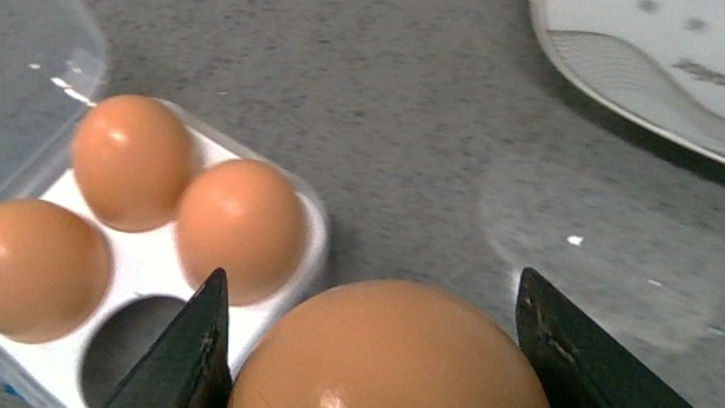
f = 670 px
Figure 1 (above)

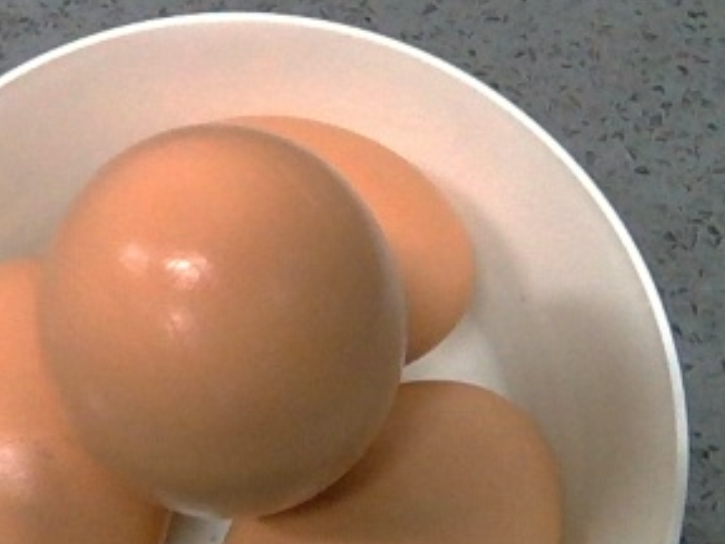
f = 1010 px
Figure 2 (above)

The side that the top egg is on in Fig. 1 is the left.
